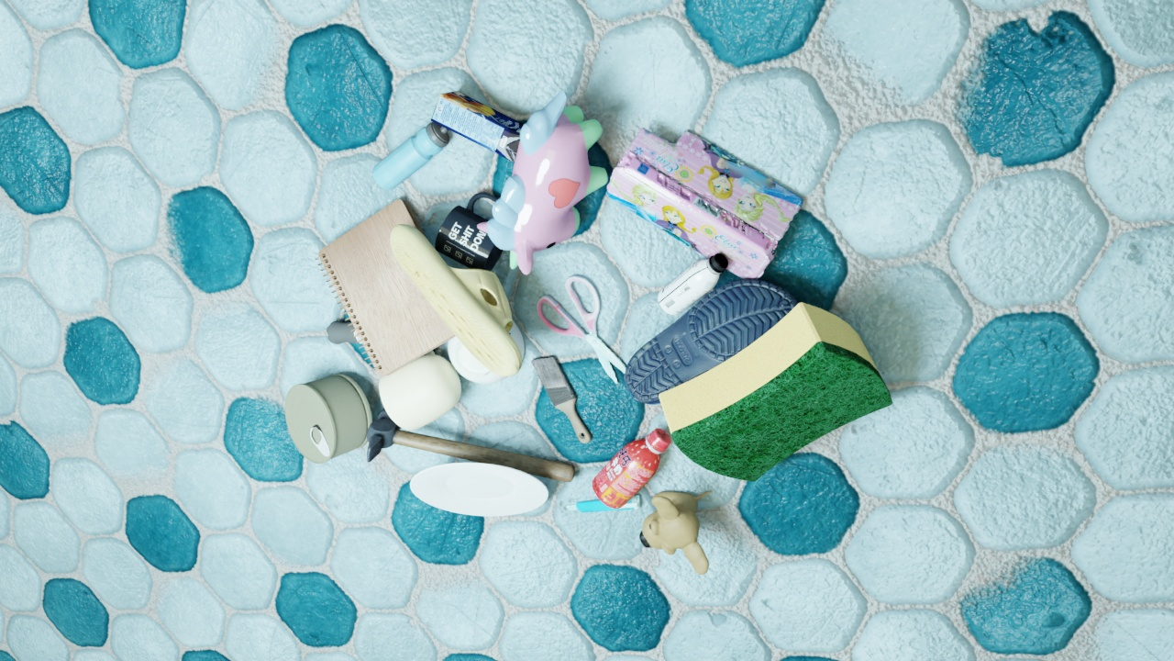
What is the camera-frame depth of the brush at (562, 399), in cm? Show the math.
Edges: (541, 356), (586, 443)
True span across the line of sight ~ 14.6 cm
Span in pixels = sqrt((586 - 541)**2 + (443 - 356)**2) = 98 px
Focal length ~ 840 px
Depth = focal length * true span / span in pixels = 840 * 14.6 / 98 = 125.1 cm
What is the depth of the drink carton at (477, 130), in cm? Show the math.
Edges: (437, 102), (518, 143)
True span across the line of sight ~ 12.0 cm
Span in pixels = sqrt((518 - 437)**2 + (143 - 102)**2) = 91 px
Depth = focal length * true span / span in pixels = 840 * 12.0 / 91 = 110.8 cm
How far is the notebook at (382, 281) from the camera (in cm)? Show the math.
Edges: (360, 223), (420, 357)
True span across the line of sight ~ 21.3 cm
Span in pixels = sqrt((420 - 360)**2 + (357 - 223)**2) = 147 px
Depth = focal length * true span / span in pixels = 840 * 21.3 / 147 = 121.7 cm
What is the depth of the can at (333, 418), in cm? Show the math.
Edges: (288, 432), (366, 398)
True span across the line of sight ~ 13.3 cm
Span in pixels = sqrt((366 - 288)**2 + (432 - 398)**2) = 85 px
Depth = focal length * true span / span in pixels = 840 * 13.3 / 85 = 131.4 cm
